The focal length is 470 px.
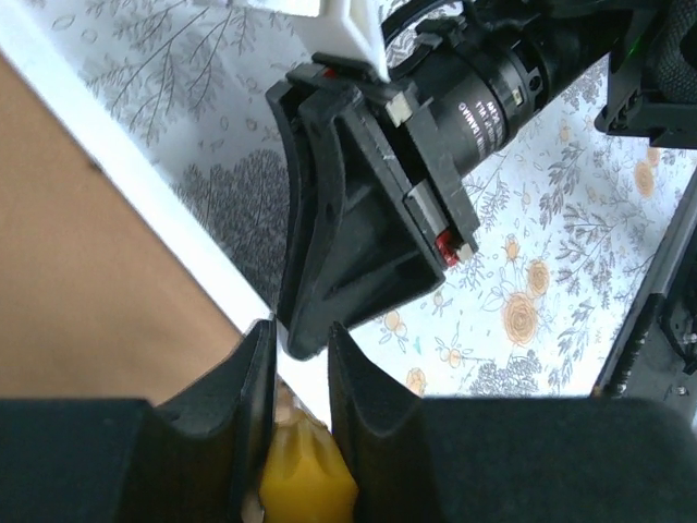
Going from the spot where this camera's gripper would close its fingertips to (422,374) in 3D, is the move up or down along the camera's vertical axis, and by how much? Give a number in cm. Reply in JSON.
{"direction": "down", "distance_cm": 5.2}

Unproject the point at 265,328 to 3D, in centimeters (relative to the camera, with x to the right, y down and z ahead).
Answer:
(-2.4, 1.9, 13.1)

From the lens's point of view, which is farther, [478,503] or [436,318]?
[436,318]

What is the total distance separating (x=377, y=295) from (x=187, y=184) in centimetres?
10.8

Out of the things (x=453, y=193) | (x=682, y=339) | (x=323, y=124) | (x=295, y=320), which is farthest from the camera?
(x=682, y=339)

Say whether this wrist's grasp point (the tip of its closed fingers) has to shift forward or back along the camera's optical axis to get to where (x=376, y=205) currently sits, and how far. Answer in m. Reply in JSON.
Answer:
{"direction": "forward", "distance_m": 0.042}

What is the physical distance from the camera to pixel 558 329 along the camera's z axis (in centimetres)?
39.7

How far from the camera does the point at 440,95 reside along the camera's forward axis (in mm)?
184

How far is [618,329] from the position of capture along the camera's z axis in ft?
1.485

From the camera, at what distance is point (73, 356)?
17.3 cm

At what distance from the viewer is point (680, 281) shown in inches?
20.20

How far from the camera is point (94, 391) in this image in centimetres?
17.6

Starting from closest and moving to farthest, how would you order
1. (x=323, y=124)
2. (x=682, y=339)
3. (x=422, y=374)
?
(x=323, y=124), (x=422, y=374), (x=682, y=339)

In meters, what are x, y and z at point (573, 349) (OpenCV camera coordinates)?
(0.188, 0.074, 0.408)

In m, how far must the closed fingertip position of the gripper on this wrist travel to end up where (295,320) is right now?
0.064

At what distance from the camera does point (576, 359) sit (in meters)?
0.409

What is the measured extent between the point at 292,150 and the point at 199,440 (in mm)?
170

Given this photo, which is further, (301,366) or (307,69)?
(301,366)

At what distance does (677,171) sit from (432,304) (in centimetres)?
42.5

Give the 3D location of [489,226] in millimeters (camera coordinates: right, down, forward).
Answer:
(105, -26, 360)

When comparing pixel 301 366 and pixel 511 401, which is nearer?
pixel 511 401

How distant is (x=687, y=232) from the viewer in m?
0.549

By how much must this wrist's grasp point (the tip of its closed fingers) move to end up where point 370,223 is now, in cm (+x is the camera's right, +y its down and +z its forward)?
(2.3, -3.6, 4.9)

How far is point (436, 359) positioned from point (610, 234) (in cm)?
25.6

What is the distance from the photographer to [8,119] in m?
0.170

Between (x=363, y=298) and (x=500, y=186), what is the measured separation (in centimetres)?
20.2

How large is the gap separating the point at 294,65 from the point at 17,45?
0.471ft
